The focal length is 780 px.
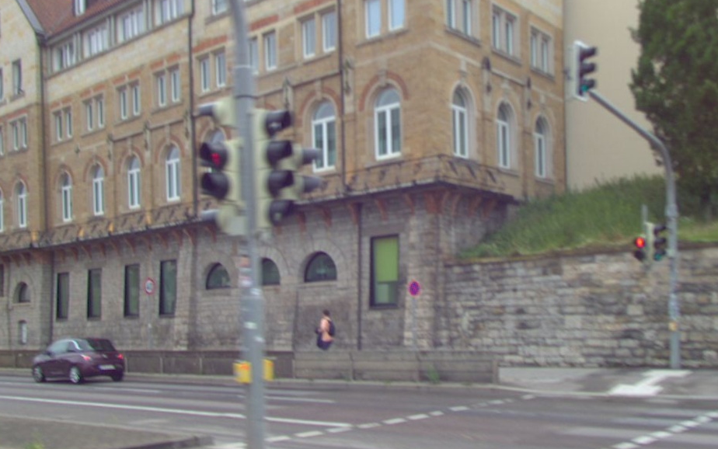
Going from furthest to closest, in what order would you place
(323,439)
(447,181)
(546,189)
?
1. (546,189)
2. (447,181)
3. (323,439)

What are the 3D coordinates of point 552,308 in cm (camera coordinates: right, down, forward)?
(533, 226, 2158)

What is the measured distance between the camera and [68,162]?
38101 millimetres

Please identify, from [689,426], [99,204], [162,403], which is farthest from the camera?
[99,204]

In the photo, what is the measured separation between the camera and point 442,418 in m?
12.8

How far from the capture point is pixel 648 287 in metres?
19.9

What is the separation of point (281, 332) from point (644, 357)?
12536mm

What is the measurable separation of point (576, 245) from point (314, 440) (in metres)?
13.6

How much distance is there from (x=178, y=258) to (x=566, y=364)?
16953 millimetres

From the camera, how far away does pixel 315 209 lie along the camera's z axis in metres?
26.8

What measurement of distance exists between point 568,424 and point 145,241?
25.0m

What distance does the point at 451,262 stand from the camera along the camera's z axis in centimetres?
2371

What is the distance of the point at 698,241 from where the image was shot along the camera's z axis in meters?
19.2

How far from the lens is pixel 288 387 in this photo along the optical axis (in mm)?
21177

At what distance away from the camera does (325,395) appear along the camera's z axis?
17.8 metres

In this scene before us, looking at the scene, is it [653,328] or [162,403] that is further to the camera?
[653,328]

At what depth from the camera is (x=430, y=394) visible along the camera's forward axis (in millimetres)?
17749

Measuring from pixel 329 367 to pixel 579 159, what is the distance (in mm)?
16145

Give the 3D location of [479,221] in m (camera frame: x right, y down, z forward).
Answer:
(4.00, -0.09, 26.21)

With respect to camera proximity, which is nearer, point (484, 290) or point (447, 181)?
point (484, 290)

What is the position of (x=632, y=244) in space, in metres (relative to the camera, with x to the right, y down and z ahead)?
(6.99, 0.53, 20.22)

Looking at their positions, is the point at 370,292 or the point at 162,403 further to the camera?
the point at 370,292

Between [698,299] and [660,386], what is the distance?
3667mm
